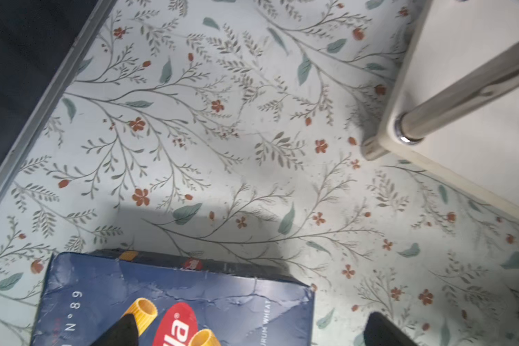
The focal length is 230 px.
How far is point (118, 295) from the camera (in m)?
0.175
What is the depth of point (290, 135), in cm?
27.2
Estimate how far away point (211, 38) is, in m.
0.279
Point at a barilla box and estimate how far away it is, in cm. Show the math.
Pixel: (224, 317)
Endpoints: (35, 325), (311, 325)
Span in the image = 311 - 35 = 276 px
True span ≈ 20.1 cm
Distance from the camera = focal length · true span / span in the image = 230 · 20.1 / 276 = 16.8 cm
